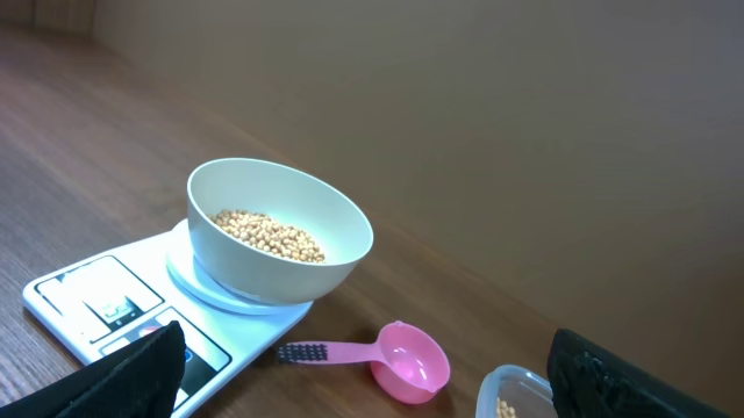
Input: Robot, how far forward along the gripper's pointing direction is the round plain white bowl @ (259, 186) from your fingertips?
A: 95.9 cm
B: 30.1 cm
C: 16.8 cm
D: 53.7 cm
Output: B
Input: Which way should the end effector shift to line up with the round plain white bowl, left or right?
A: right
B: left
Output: B
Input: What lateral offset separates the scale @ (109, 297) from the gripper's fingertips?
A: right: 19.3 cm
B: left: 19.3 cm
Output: B
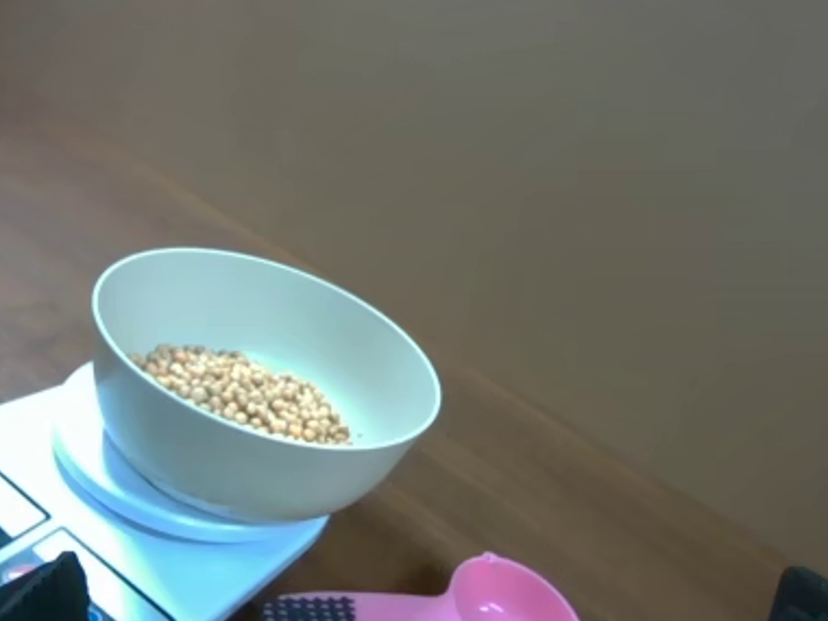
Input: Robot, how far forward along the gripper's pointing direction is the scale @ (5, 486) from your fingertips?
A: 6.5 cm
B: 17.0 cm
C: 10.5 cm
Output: B
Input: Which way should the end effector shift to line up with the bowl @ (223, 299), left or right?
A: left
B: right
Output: A
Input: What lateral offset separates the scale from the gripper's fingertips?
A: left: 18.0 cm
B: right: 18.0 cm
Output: A
